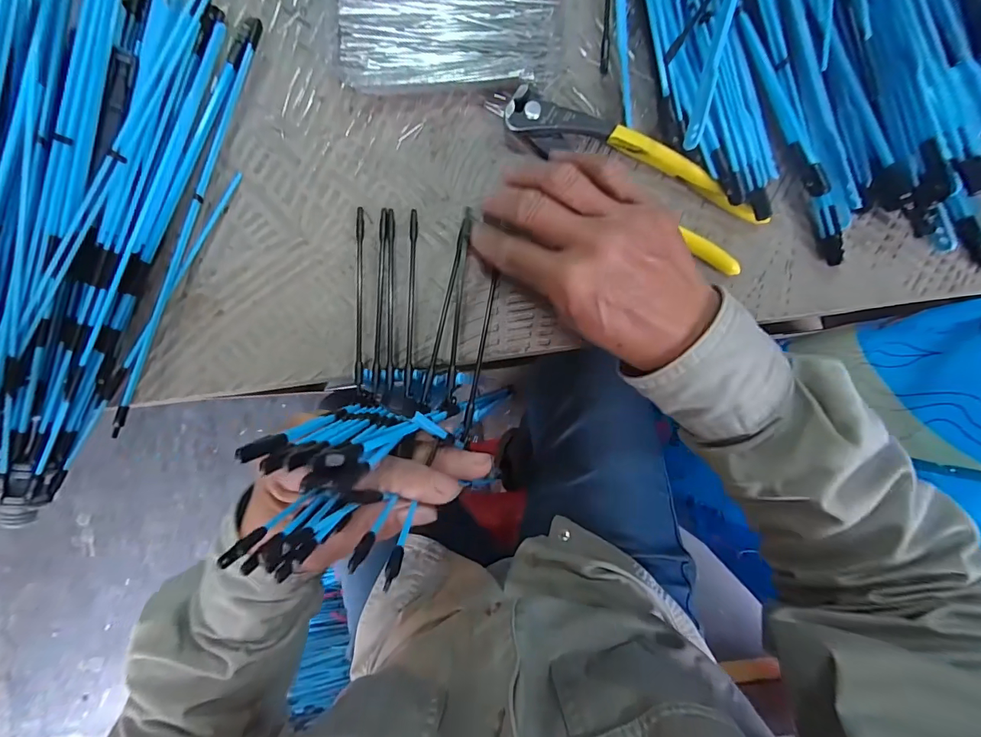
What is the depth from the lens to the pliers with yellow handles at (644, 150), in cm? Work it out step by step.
Edge pixels: (504, 106), (740, 266)
Physical span across the view ≈ 17.1 cm
Span in pixels = √((740 − 504)² + (266 − 106)²) = 285 px
Focal length ≈ 430 px
Depth = focal length × physical span ÷ span in pixels = 430 × 17.1 ÷ 285 = 25.8 cm
